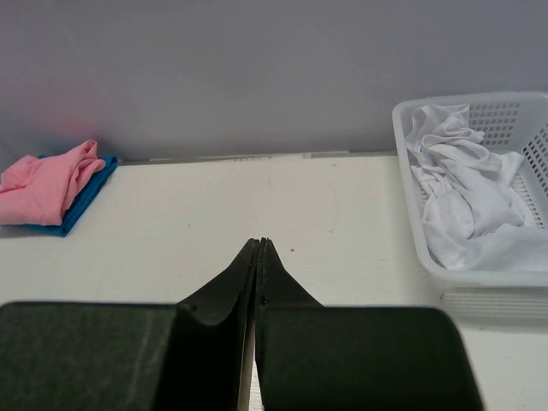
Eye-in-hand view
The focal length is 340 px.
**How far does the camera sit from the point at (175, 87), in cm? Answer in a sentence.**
The point at (175, 87) appears at a camera distance of 63.2 centimeters.

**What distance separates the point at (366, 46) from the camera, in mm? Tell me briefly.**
The point at (366, 46) is at a depth of 531 millimeters.

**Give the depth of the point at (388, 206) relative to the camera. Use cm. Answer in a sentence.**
The distance from the camera to the point at (388, 206) is 58.7 centimeters.

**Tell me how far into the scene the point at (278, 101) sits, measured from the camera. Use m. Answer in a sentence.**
From the lens, the point at (278, 101) is about 0.630 meters away.

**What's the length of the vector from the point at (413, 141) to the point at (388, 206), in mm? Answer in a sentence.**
The direct distance between the point at (413, 141) and the point at (388, 206) works out to 131 millimeters.

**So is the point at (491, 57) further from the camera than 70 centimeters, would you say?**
No

